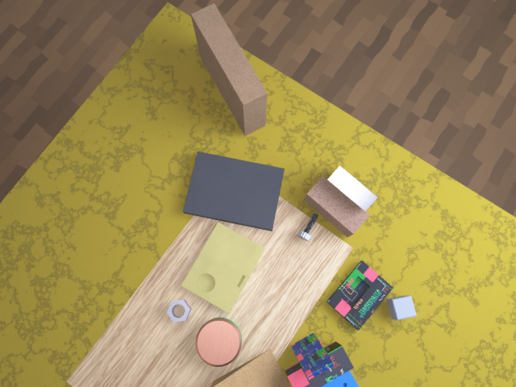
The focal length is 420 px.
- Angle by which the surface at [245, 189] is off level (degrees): 0
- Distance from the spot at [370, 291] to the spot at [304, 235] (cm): 16.6
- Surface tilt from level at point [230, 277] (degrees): 0
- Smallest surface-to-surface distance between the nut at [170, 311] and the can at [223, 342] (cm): 3.2
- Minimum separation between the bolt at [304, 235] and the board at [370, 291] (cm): 10.0
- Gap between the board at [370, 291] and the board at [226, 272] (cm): 15.3
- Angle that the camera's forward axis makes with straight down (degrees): 13
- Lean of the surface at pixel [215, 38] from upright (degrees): 90
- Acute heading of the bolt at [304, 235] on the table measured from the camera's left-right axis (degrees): 60
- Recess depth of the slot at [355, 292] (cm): 1.0
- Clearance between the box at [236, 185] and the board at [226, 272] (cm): 0.5
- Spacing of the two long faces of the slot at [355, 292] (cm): 3.0
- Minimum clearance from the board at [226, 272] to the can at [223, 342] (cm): 1.0
